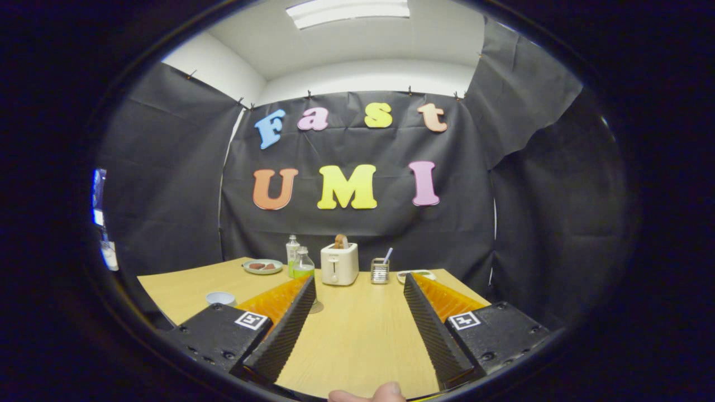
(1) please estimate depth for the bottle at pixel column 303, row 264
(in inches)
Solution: 18.6
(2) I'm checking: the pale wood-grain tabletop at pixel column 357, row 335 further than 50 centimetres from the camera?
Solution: nope
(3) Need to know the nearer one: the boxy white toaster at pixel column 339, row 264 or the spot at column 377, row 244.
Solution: boxy white toaster at pixel column 339, row 264
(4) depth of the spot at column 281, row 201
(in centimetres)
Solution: 95.4
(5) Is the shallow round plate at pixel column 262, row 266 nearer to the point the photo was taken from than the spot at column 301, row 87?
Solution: yep
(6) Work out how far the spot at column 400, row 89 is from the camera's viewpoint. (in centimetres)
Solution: 112.1
